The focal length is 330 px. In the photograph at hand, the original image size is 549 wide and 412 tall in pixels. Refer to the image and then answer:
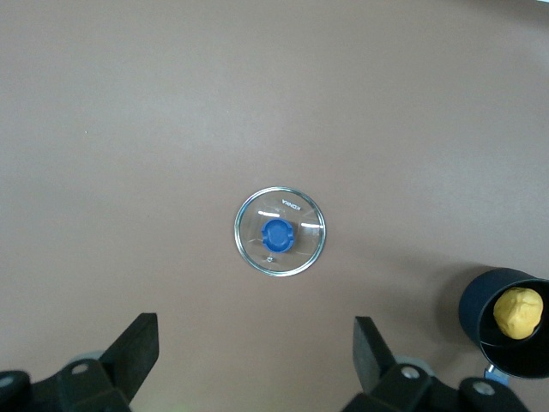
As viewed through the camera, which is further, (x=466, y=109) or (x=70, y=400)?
(x=466, y=109)

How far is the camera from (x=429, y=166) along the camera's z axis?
60.8 cm

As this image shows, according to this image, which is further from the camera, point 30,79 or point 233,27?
point 30,79

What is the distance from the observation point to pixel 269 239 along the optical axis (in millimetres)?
584

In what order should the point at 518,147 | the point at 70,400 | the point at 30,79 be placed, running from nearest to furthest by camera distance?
the point at 70,400 → the point at 518,147 → the point at 30,79

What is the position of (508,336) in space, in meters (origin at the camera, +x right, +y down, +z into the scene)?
(0.408, 0.223, 0.582)

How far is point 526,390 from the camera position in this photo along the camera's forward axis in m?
0.63

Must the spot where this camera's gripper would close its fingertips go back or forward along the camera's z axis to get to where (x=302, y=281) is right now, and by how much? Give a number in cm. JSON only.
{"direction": "forward", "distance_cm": 48.2}

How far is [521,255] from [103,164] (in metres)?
0.82

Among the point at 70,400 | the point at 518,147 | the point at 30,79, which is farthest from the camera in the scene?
the point at 30,79

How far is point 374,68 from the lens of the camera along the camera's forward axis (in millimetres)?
599

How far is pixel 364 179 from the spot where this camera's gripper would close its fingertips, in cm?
50.1

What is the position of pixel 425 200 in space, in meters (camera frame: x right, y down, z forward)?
(0.275, -0.017, 0.614)

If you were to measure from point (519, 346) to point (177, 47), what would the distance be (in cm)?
83.6

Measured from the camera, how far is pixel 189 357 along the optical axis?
67.9 cm

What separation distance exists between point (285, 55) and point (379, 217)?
0.35 metres

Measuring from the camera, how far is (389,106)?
60.3 centimetres

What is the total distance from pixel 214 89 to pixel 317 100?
196 mm

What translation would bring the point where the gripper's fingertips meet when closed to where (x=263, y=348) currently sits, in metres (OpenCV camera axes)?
(-0.017, 0.217, 0.500)

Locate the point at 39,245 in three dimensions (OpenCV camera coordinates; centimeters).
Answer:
(-49.2, 7.5, 68.3)

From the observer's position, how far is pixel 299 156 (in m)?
0.62

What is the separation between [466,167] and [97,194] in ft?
2.33

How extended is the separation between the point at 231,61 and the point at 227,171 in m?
0.20

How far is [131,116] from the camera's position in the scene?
64.3 cm

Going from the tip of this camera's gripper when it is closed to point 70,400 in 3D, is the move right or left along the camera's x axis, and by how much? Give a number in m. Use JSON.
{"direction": "left", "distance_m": 0.045}

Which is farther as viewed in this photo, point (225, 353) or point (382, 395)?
point (225, 353)

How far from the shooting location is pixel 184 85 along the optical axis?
0.63 metres
